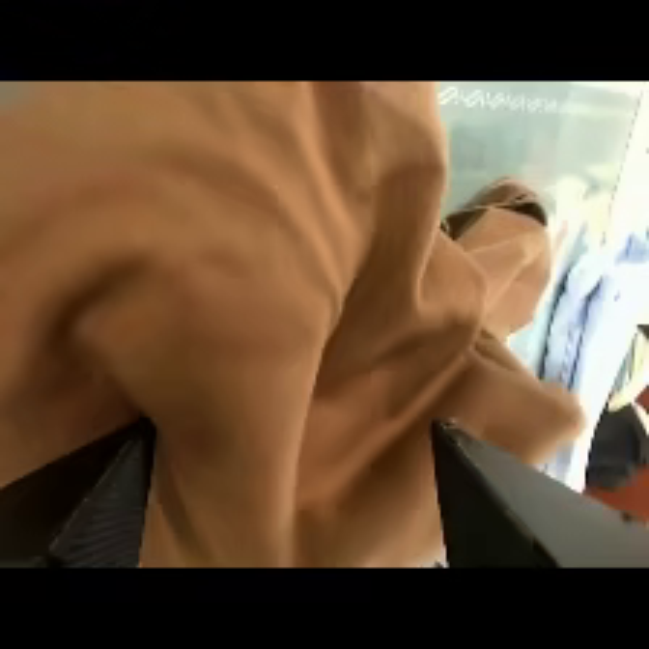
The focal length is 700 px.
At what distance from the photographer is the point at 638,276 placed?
735 millimetres

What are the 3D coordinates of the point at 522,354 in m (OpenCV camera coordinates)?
(0.224, 0.020, 0.707)

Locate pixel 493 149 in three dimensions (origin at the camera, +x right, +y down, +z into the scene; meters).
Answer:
(0.121, -0.118, 0.439)

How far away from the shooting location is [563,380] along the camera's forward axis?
0.77 m

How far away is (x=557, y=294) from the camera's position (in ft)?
2.38

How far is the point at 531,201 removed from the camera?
0.41 meters

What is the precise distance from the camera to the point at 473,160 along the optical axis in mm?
418

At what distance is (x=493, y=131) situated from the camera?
0.43 m

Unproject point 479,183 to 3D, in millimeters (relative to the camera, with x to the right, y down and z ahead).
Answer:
(111, -95, 436)

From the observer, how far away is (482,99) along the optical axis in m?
0.40

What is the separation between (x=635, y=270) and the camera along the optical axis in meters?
0.74

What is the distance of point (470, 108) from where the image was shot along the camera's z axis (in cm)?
39.6
